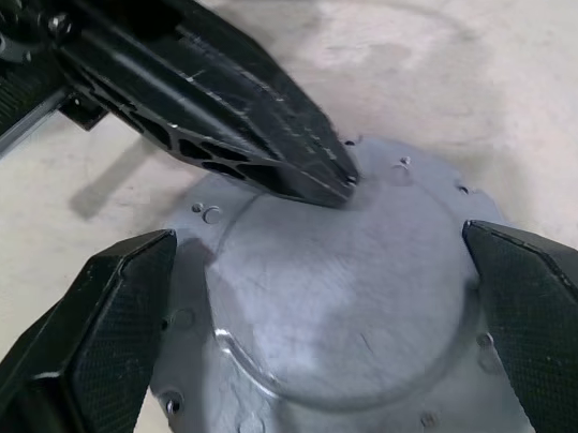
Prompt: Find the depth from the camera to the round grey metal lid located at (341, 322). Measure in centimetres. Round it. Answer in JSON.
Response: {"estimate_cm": 9}

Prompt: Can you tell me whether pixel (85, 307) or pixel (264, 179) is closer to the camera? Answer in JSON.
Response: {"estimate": "pixel (85, 307)"}

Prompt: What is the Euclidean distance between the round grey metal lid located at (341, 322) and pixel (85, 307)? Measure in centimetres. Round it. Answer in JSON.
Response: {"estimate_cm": 5}

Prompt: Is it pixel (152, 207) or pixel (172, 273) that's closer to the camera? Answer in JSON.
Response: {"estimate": "pixel (172, 273)"}

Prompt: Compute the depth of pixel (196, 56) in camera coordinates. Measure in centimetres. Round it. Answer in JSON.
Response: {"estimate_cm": 9}

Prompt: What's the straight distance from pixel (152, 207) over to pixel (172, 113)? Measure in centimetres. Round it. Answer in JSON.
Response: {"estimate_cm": 6}

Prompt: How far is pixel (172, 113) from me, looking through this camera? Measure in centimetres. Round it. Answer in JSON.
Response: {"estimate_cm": 9}

